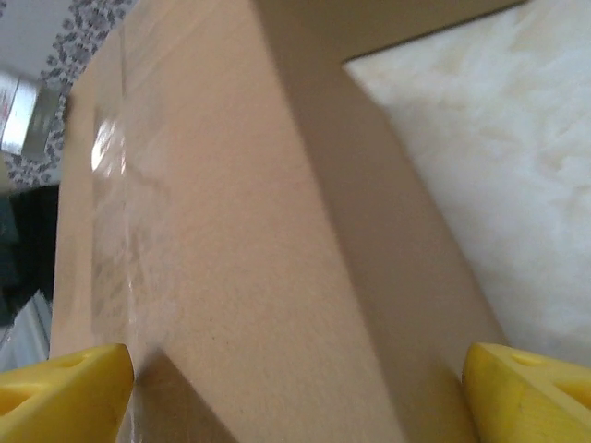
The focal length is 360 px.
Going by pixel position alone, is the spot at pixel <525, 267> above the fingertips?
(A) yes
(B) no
A
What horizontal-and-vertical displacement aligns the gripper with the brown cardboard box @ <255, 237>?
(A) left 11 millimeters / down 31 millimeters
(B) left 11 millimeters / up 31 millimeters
B
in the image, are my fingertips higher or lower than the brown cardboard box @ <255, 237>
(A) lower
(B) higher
A
